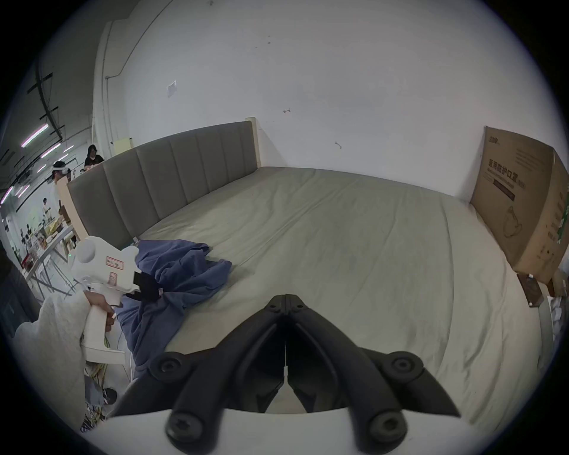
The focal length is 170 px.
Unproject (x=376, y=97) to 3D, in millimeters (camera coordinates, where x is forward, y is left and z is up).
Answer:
(637, -495, 704)

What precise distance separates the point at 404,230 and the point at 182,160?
94.8 cm

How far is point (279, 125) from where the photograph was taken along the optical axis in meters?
0.999

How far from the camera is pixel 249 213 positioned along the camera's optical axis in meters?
0.602

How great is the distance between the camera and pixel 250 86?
0.902m

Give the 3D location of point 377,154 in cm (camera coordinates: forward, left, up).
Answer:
(81.5, -53.5, 42.2)

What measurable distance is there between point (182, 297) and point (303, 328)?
0.313 metres

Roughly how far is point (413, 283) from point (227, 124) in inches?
44.38

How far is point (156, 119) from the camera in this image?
1.562 meters

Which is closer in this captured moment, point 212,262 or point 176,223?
point 212,262

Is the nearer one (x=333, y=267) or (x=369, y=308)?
(x=369, y=308)

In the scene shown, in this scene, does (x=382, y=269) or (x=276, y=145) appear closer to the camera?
(x=382, y=269)

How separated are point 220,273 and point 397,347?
0.380 meters

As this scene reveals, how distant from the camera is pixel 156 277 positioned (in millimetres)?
334

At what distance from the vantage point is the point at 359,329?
237mm

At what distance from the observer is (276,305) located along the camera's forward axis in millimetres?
92

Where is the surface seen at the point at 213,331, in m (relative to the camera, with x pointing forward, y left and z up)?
(0.250, 0.129, -0.187)

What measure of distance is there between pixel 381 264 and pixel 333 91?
3.096ft

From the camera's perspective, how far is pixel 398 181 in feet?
2.625

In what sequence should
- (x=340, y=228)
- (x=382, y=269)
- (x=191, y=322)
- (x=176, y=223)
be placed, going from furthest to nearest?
(x=176, y=223), (x=340, y=228), (x=382, y=269), (x=191, y=322)

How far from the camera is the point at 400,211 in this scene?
539mm

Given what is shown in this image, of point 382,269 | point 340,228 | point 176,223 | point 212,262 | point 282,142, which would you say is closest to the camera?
point 382,269

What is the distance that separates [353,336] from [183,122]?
2109mm
